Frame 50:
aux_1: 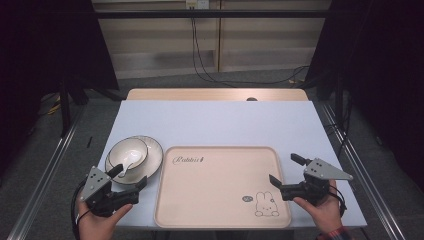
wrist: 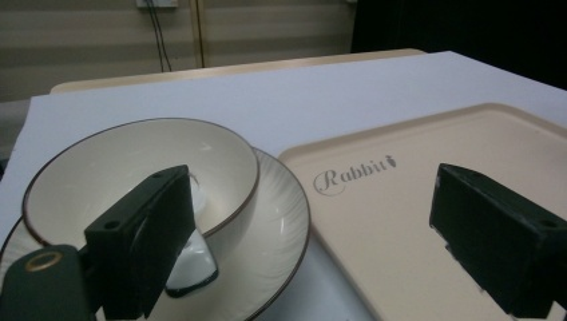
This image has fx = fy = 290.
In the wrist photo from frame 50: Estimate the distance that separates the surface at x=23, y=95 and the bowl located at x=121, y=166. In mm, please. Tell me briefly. Roughly 1385 mm in a straight line.
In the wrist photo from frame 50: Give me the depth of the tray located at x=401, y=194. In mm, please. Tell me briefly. About 261 mm from the camera.
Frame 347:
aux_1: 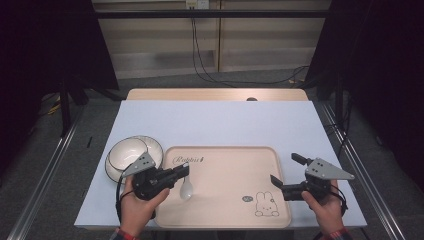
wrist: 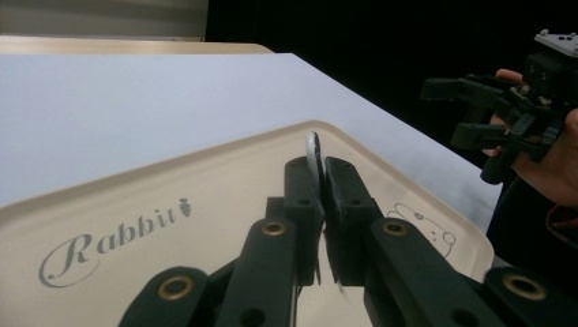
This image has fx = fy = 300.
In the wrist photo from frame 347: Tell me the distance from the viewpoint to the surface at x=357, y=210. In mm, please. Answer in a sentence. I'd say 77 mm.
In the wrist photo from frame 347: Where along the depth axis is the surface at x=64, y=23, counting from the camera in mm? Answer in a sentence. Its depth is about 1206 mm.
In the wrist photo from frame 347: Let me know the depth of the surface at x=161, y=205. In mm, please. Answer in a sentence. It's about 233 mm away.
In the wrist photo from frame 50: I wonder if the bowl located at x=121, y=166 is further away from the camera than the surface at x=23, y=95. no
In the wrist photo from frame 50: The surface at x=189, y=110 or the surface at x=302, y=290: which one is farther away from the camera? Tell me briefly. the surface at x=189, y=110
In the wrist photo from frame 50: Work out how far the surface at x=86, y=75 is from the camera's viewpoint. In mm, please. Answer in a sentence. It's 1220 mm away.
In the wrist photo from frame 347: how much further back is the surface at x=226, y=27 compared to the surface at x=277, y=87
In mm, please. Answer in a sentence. It's 888 mm deeper.
